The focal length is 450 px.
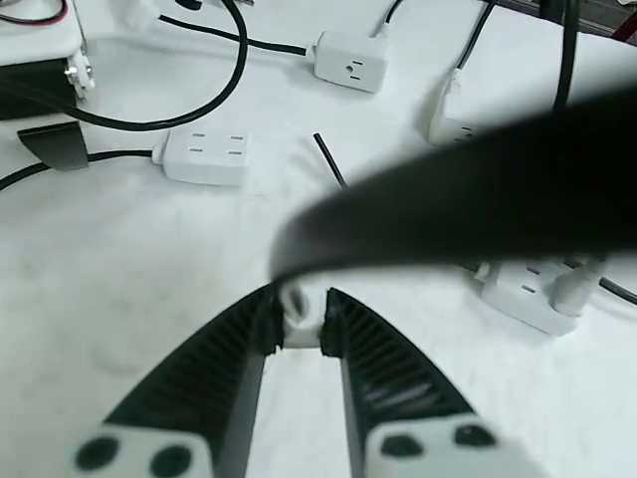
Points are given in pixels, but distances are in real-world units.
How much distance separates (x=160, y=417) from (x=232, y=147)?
206 mm

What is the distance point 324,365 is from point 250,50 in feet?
0.76

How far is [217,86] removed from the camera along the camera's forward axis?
312 mm

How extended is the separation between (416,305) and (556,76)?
224mm

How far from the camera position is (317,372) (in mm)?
227

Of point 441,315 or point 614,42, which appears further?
point 614,42

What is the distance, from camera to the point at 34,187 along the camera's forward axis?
0.27m

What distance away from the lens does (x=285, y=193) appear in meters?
0.28

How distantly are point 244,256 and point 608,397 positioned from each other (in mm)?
205

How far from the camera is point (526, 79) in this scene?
34.0 centimetres

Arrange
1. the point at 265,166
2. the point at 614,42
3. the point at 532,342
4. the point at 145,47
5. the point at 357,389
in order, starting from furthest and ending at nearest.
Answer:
the point at 614,42 → the point at 145,47 → the point at 265,166 → the point at 532,342 → the point at 357,389

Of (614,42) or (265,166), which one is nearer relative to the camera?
(265,166)

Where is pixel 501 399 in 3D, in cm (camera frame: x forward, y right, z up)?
(22.9, 9.4, -8.4)

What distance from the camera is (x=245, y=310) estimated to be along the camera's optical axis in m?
0.12

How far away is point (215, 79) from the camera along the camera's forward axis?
31.5cm

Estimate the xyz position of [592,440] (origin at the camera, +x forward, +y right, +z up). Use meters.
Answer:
(0.223, 0.138, -0.103)

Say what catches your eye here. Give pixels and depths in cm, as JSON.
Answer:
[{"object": "small white plug", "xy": [296, 306], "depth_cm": 12.7}]

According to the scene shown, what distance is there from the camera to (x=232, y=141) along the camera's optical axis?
0.27 metres
